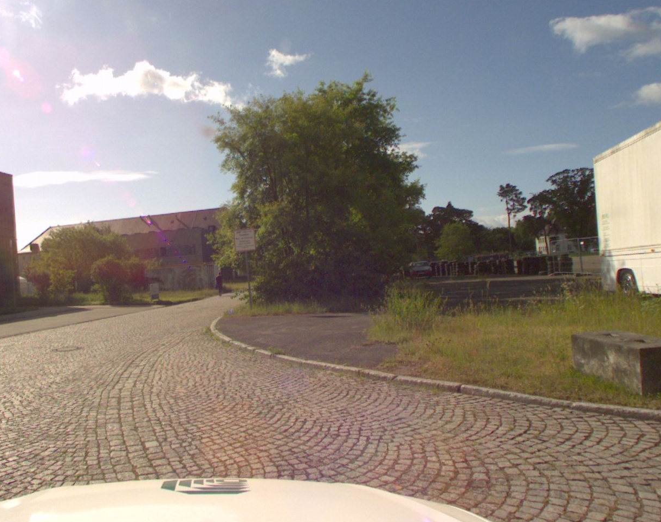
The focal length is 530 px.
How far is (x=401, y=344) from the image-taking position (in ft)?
30.0

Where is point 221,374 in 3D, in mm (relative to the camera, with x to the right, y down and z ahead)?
(-1701, 1725, 7833)

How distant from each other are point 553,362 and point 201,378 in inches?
177

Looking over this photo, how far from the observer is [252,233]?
18274 mm

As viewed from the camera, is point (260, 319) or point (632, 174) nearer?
point (632, 174)

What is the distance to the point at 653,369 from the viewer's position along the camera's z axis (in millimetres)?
5922

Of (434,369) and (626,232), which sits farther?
(626,232)

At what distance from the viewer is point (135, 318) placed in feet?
65.2

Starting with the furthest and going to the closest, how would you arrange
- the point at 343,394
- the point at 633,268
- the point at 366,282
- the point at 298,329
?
1. the point at 366,282
2. the point at 633,268
3. the point at 298,329
4. the point at 343,394

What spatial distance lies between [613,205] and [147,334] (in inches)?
465

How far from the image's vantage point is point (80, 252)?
4699cm

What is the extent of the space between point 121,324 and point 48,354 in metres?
6.96

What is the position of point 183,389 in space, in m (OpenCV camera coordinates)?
(-2.08, 1.78, 7.01)

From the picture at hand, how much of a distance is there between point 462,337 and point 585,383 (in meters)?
3.03

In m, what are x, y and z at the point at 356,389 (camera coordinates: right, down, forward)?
(0.24, 1.57, 6.75)

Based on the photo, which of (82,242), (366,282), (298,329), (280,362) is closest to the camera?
(280,362)

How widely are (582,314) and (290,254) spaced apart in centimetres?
1018

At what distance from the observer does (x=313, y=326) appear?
13.3 meters

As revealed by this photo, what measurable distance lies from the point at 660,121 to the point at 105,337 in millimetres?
12942

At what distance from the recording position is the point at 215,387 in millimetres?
6946

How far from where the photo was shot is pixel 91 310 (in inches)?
1029

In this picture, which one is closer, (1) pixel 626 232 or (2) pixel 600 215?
(1) pixel 626 232

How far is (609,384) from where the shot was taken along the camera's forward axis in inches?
243
